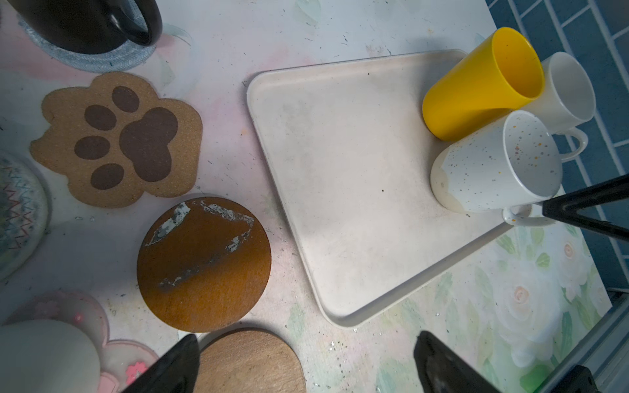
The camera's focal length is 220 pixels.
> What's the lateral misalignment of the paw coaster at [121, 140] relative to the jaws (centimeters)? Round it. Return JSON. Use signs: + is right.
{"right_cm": -16}
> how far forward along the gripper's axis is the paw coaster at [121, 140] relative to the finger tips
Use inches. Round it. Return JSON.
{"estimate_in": 6}
